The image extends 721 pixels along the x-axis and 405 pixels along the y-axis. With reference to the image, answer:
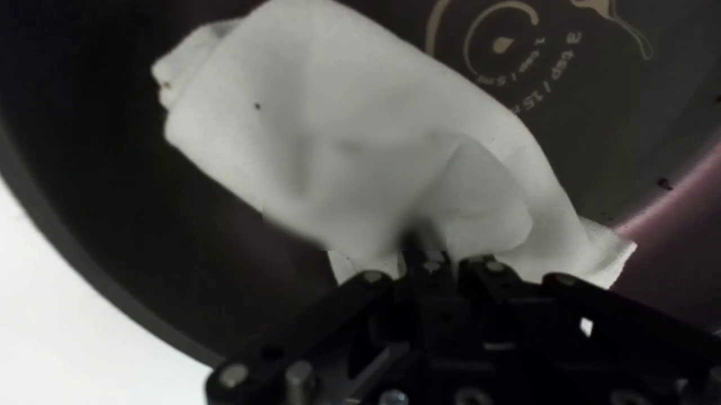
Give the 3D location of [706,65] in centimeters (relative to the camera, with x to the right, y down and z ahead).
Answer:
(14.3, -5.7, 17.1)

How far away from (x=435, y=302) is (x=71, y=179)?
11.4 cm

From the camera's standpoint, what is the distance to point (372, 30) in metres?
0.14

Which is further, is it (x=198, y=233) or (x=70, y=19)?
(x=198, y=233)

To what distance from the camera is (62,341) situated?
0.23m

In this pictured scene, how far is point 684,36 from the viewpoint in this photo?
16.4 cm

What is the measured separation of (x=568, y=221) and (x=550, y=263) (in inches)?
0.70

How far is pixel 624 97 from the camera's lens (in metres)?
0.18

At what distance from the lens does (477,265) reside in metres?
0.13

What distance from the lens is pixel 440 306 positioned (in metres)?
0.10

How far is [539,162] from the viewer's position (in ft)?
0.50

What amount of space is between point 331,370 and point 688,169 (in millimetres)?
198

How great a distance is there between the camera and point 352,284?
4.68 inches

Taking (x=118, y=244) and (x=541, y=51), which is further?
(x=541, y=51)

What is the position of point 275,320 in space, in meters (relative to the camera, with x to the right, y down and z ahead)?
(-0.038, 0.053, 0.185)

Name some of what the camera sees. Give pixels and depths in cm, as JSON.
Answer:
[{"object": "white cloth", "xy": [348, 101], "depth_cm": 14.2}]

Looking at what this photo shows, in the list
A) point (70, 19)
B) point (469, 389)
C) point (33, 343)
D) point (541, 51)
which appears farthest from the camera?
point (33, 343)

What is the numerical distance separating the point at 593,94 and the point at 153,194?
0.599 feet
